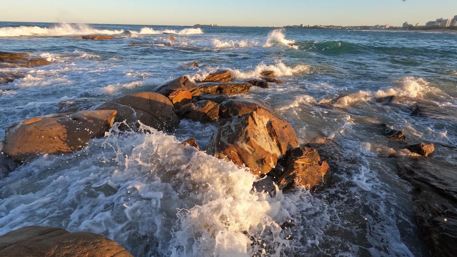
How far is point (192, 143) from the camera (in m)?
4.230
